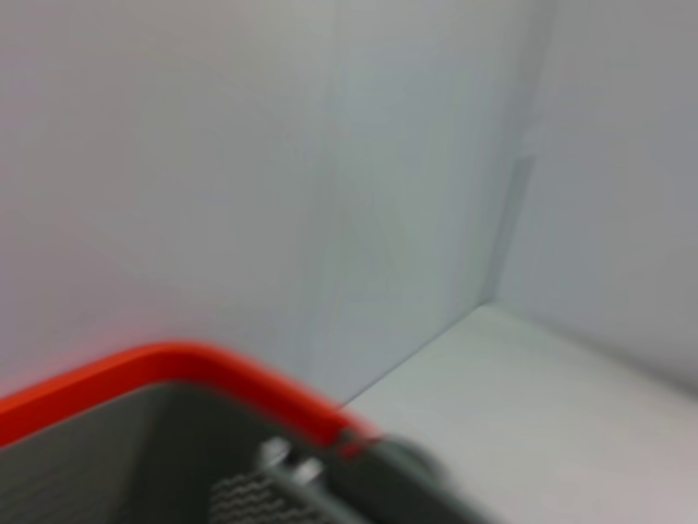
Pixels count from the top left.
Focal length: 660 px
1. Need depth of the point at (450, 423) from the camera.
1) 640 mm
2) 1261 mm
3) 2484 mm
1)
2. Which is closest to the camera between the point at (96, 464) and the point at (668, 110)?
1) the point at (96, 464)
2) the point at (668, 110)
1)
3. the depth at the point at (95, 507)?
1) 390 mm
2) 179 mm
1)
